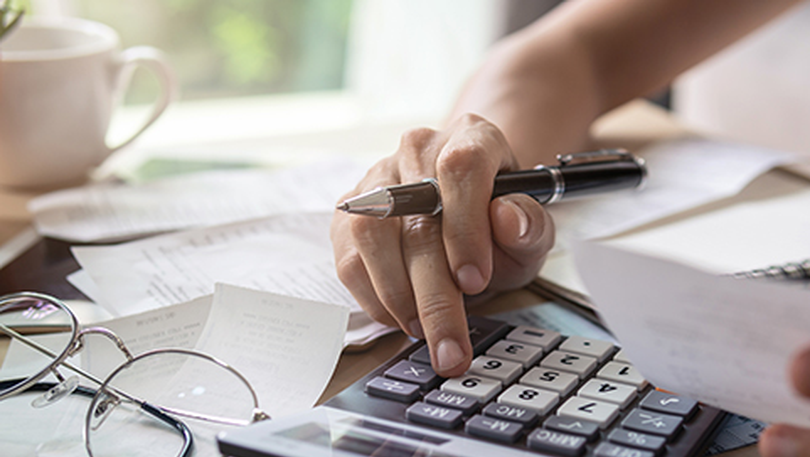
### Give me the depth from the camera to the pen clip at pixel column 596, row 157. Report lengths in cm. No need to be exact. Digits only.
55

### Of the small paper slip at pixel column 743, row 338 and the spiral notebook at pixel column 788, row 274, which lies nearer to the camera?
small paper slip

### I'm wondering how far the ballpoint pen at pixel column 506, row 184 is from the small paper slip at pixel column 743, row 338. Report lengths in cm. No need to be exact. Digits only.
16

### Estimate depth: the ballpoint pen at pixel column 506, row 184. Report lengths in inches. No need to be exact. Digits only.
18

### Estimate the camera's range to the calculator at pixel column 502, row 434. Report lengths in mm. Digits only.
374

